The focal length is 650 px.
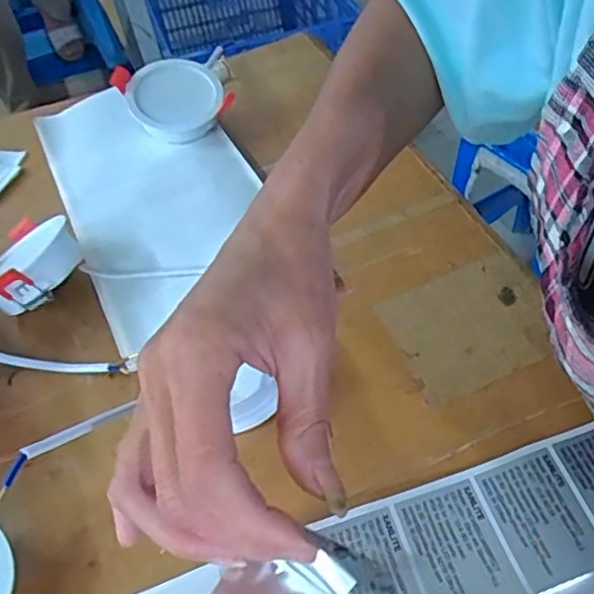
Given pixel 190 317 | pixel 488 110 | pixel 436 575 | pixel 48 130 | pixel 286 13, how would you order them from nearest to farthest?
1. pixel 190 317
2. pixel 436 575
3. pixel 488 110
4. pixel 48 130
5. pixel 286 13

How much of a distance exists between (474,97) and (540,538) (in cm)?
22.3

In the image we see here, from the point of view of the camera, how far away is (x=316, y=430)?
22.3 centimetres

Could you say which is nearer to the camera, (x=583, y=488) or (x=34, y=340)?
(x=583, y=488)

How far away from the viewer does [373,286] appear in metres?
0.409

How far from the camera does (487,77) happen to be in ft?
1.063

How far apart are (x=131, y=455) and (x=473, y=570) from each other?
15.9cm

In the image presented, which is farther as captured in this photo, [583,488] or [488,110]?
[488,110]

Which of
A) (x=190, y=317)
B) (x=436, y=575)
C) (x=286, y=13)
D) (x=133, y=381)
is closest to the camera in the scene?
(x=190, y=317)

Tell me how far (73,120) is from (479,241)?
1.184ft

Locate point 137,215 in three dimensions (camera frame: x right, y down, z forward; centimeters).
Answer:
(-11.2, -5.7, 47.8)

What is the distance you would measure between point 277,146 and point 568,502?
372 mm

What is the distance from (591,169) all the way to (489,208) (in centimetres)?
128.7

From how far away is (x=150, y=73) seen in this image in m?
0.538

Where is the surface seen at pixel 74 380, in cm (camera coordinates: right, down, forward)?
(-12.7, 4.9, 39.0)

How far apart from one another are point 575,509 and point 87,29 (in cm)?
226.9

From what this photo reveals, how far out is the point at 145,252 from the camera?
1.463 feet

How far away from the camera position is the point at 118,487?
231 millimetres

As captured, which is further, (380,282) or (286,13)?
(286,13)

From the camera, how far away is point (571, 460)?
0.303m

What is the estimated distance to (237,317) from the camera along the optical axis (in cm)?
22.1

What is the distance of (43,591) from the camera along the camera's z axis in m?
0.305

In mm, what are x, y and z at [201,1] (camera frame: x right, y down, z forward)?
(-302, -951, 2180)
